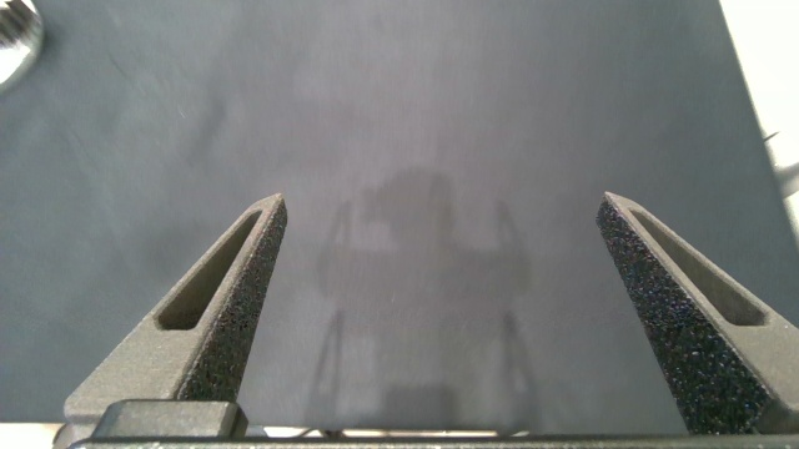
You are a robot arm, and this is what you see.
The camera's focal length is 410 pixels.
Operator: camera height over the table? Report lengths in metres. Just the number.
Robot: 0.250
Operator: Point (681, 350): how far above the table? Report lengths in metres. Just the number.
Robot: 0.162
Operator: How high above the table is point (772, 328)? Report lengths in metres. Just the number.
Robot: 0.175
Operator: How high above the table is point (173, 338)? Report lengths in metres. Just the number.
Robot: 0.172
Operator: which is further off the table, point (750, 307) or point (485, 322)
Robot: point (750, 307)
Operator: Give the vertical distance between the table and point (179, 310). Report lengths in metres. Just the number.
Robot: 0.165
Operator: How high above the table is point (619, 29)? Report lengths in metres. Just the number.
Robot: 0.000
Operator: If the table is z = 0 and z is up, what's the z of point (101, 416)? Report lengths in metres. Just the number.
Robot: 0.180
